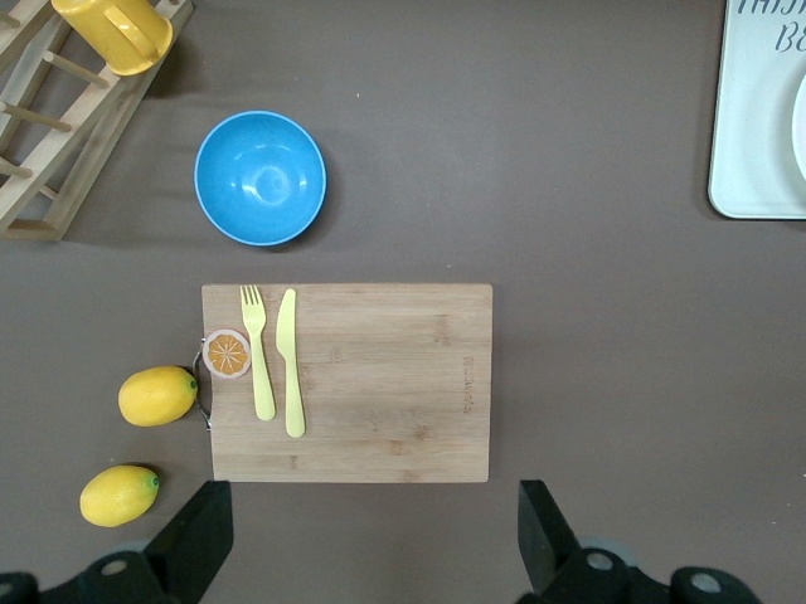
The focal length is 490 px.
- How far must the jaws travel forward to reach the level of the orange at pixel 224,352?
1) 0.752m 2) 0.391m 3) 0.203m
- 2
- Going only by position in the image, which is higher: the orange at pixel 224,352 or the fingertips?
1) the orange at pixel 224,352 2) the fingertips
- 1
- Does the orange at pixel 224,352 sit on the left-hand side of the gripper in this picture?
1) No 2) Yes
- 2
